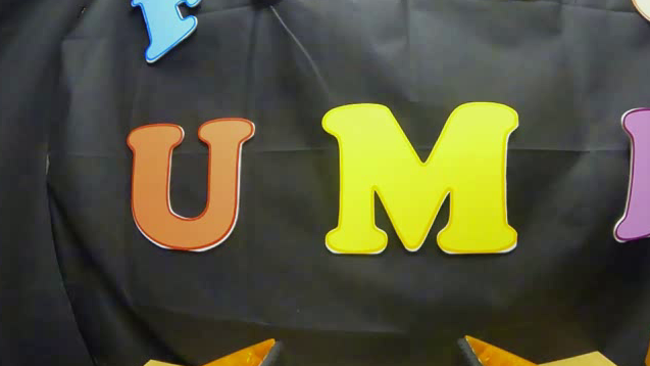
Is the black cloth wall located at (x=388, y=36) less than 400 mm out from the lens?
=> No.
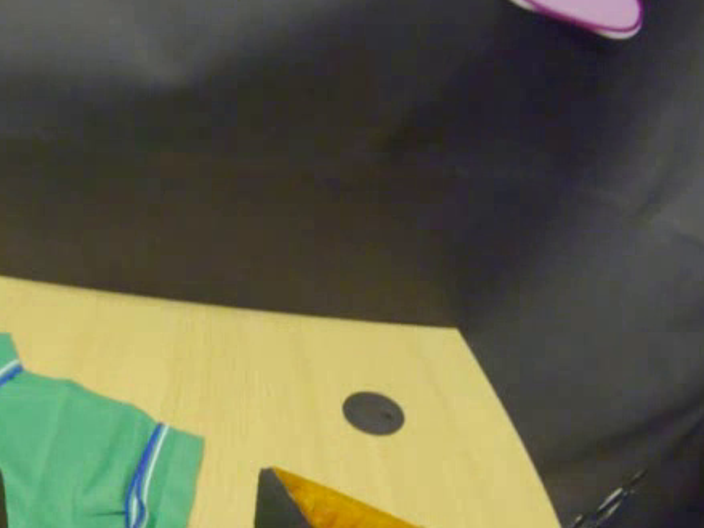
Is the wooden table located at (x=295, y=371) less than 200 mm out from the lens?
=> No.
